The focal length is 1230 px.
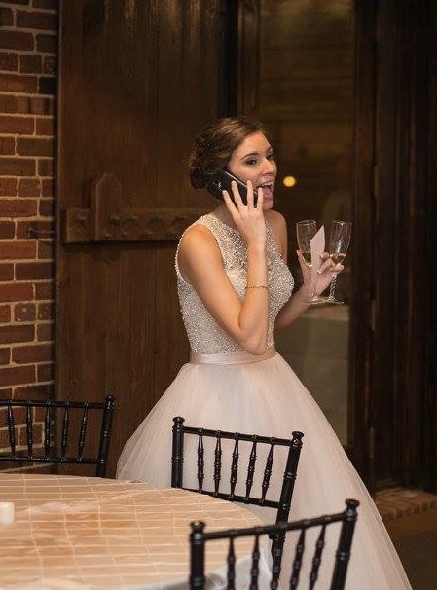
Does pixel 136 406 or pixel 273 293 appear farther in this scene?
pixel 136 406

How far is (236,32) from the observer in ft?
16.2

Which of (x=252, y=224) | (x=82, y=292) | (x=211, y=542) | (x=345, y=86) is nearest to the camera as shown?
(x=211, y=542)

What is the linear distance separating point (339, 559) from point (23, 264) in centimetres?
226

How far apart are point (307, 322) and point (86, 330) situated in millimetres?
1368

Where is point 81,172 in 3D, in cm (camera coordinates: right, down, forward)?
(-49, -43, 435)

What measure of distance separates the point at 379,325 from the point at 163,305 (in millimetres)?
1452

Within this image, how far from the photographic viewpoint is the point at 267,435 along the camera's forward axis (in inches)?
142

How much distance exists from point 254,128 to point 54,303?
1.09 meters

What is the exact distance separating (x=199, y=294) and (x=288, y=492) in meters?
0.76

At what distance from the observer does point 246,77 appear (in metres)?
4.96

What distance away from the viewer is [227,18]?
16.3ft

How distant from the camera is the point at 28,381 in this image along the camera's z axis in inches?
169

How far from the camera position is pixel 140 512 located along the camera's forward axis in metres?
2.72

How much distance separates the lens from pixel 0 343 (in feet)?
13.8

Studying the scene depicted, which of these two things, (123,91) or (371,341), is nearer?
(123,91)

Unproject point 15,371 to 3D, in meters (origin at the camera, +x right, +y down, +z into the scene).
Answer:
(-0.70, 0.26, 4.24)

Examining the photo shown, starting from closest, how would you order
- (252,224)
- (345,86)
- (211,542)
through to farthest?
(211,542)
(252,224)
(345,86)

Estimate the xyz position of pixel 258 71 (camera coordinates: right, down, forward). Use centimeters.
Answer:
(16, -92, 505)

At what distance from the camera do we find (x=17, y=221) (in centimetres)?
422

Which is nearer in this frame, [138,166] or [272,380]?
[272,380]

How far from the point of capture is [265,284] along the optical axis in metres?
3.43

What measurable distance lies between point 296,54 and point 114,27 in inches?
45.3
